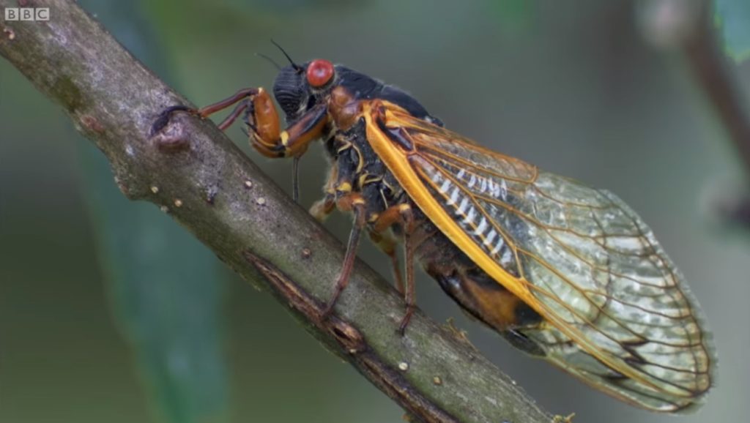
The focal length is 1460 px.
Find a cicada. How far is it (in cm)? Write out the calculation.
Position in the image: (493, 234)
Edges: (253, 88), (710, 372)
Size in the image = sqrt((710 - 253)^2 + (372 - 88)^2) = 538 px
True size ≈ 3.9 cm
Depth = focal length * true size / size in the image = 1460 * 3.9 / 538 = 10.6 cm
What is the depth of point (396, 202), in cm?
10.4
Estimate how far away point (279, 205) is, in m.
0.091
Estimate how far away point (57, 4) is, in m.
0.088
